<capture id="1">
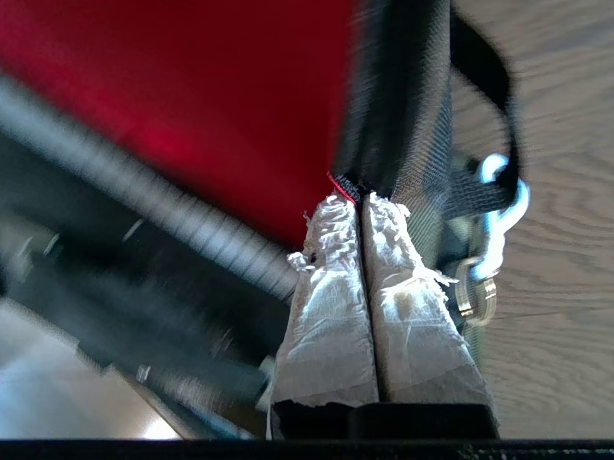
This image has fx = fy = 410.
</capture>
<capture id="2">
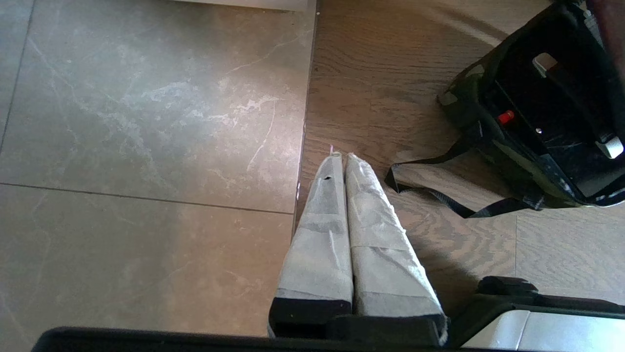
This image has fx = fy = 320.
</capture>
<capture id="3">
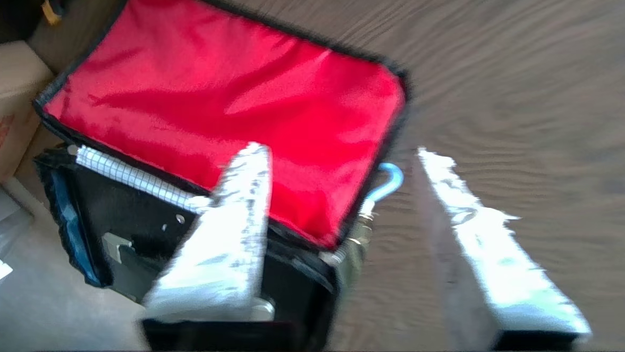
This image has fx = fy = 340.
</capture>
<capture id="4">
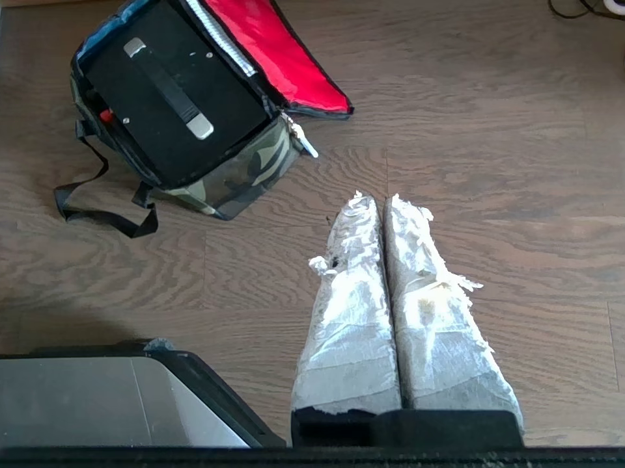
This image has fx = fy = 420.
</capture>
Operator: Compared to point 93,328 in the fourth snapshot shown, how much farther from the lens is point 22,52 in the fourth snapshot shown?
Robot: Approximately 0.140 m.
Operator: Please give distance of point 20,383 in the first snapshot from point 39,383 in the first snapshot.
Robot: About 0.072 m.
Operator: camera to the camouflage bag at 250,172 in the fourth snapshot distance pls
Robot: Depth: 0.601 m.
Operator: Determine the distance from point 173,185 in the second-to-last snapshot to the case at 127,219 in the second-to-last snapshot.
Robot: The distance is about 0.079 m.
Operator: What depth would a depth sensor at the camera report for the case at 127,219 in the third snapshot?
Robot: It's 0.312 m away.
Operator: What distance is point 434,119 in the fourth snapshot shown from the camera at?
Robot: 0.680 m or so.
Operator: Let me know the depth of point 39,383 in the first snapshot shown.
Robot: Approximately 0.762 m.
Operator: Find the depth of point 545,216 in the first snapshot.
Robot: Its depth is about 0.259 m.
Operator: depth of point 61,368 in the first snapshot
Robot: Its depth is about 0.688 m.
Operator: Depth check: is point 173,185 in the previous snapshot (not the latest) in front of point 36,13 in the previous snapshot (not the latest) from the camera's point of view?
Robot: yes
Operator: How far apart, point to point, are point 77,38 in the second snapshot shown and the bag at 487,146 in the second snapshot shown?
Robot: About 0.847 m apart.
